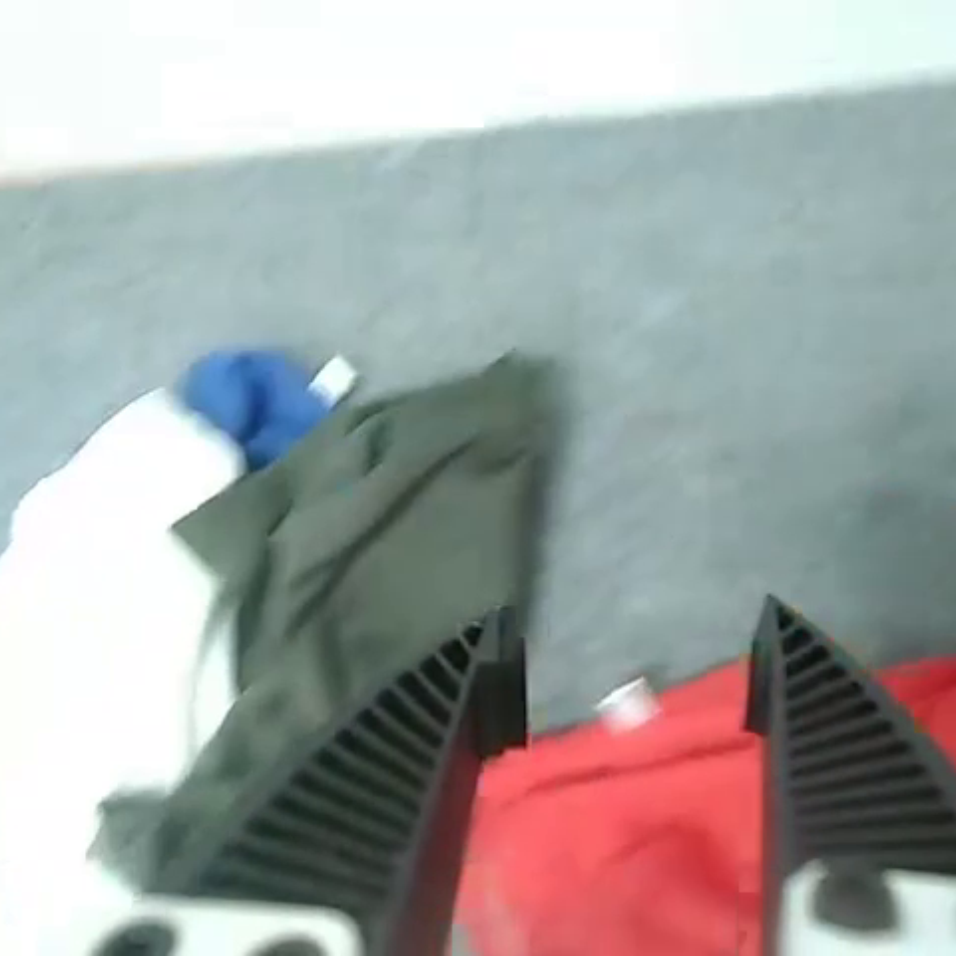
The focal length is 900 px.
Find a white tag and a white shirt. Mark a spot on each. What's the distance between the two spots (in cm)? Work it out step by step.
White tag: at (626, 704), depth: about 33.8 cm
White shirt: at (84, 598), depth: about 34.8 cm
Gap in the image plane: about 21.2 cm
Depth gap = 34.8 - 33.8 = 1.0 cm
Distance = sqrt(gap in the image plane^2 + depth gap^2) = sqrt(21.2^2 + 1.0^2) = 21.2 cm
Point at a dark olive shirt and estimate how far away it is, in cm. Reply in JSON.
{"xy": [373, 538], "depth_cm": 34.1}
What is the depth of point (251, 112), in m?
0.457
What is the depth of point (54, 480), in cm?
36.0
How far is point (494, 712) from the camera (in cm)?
11.9
